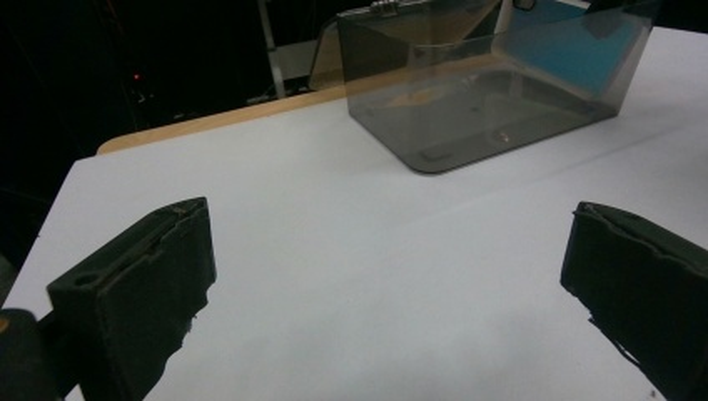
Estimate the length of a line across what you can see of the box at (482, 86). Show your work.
Physical size ≈ 25.3 cm
Edge pixels: (346, 86), (627, 86)
Size in the image = 627 - 346 = 281 px
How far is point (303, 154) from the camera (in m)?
0.335
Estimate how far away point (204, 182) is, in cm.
31.2
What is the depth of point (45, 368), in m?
0.050
